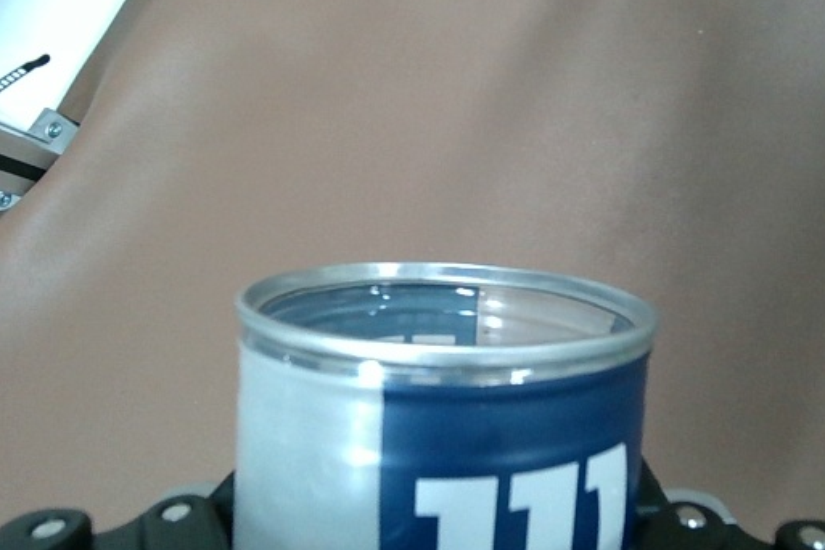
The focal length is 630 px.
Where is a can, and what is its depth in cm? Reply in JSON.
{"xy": [443, 415], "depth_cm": 9.8}
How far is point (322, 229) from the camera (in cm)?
40.5
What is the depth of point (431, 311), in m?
0.173
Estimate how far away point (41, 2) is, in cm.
49.4
